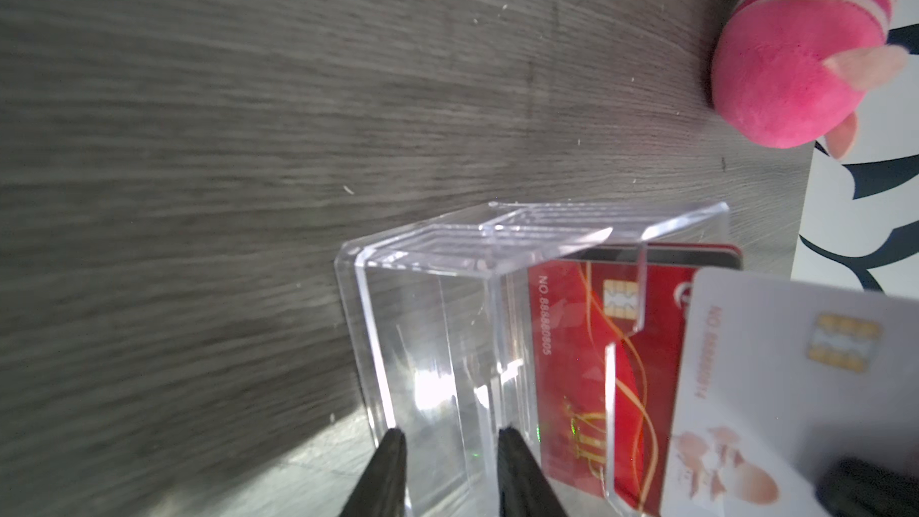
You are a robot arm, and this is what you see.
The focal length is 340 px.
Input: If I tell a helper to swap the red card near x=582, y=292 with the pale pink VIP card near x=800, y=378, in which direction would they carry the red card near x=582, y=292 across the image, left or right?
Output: Right
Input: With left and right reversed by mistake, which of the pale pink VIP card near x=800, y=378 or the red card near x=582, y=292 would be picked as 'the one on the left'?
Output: The pale pink VIP card
